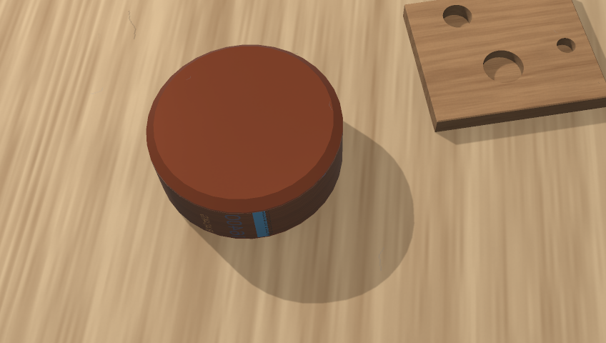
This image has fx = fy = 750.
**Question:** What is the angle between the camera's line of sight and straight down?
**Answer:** Roughly 28°.

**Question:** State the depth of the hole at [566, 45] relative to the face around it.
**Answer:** Roughly 0.5 cm.

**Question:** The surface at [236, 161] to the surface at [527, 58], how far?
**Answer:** Roughly 15.3 cm.

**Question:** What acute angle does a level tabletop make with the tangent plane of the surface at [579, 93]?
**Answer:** Roughly 0°.

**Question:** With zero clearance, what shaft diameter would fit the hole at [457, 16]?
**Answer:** Roughly 1.4 cm.

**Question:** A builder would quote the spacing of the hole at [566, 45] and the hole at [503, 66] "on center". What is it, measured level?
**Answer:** Roughly 3.4 cm.

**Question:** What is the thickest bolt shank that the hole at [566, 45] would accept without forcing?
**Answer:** Roughly 0.9 cm.

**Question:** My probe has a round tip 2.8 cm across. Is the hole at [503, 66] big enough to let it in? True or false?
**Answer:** False.

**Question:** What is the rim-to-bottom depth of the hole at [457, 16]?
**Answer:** Roughly 0.8 cm.

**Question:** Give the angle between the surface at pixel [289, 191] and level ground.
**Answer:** Roughly 45°.

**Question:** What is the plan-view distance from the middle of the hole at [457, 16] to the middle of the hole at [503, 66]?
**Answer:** Roughly 3.7 cm.

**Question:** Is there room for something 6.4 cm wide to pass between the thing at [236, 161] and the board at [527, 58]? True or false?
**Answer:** False.

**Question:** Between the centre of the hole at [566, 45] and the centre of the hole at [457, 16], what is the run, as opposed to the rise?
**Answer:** Roughly 5.4 cm.

